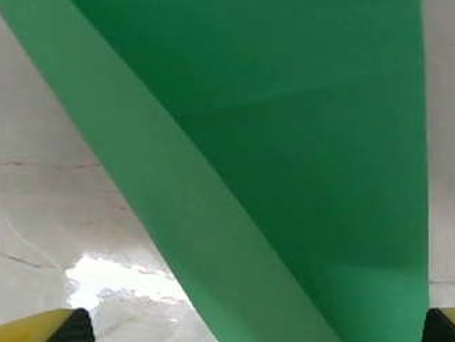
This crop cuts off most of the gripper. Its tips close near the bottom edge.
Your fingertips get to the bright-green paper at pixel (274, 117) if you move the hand 4 millimeters right, 26 millimeters up and 34 millimeters forward.
